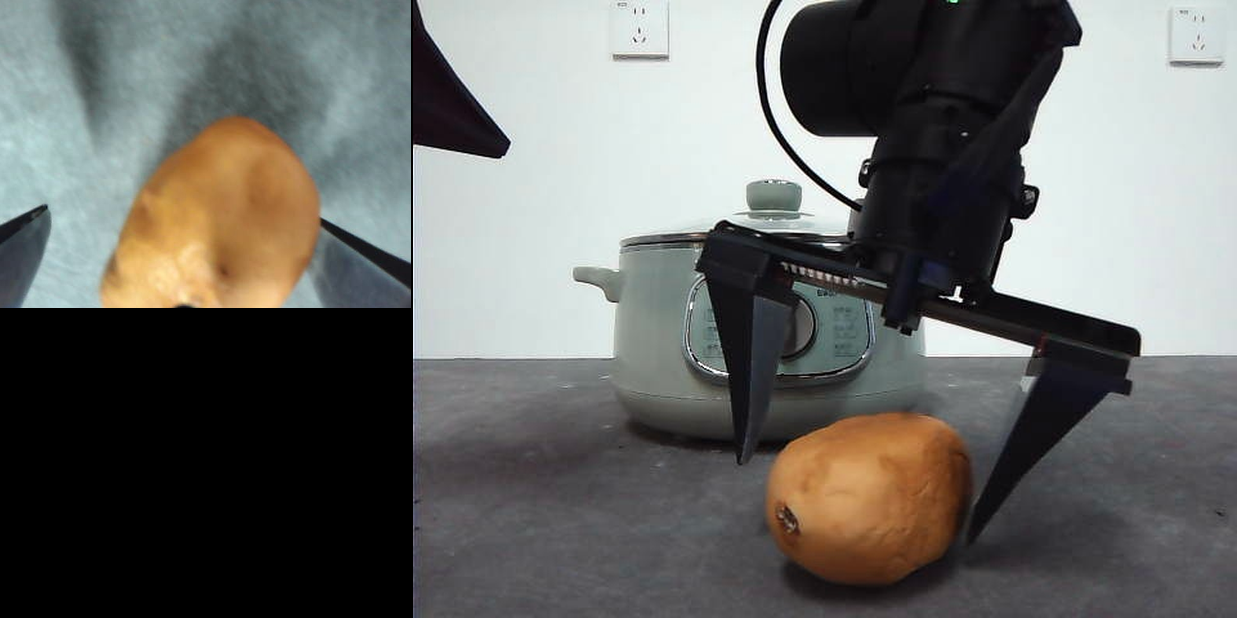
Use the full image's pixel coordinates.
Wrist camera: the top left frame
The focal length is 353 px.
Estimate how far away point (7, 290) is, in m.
0.10
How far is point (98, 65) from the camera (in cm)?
13.9
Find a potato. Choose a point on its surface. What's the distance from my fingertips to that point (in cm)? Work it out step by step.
Where the fingertips would meet: pixel (179, 215), depth ≈ 13.4 cm
Potato: pixel (217, 230), depth ≈ 9.3 cm
Ahead = object depth − fingertip depth = 9.3 − 13.4 = -4.1 cm
Right of the fingertips ≈ 1.0 cm
Down from the fingertips ≈ -0.4 cm
Straight-line distance = √(ahead² + right² + down²) = √((-4.1)² + 1.0² + (-0.4)²) = 4.2 cm
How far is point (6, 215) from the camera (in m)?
0.19
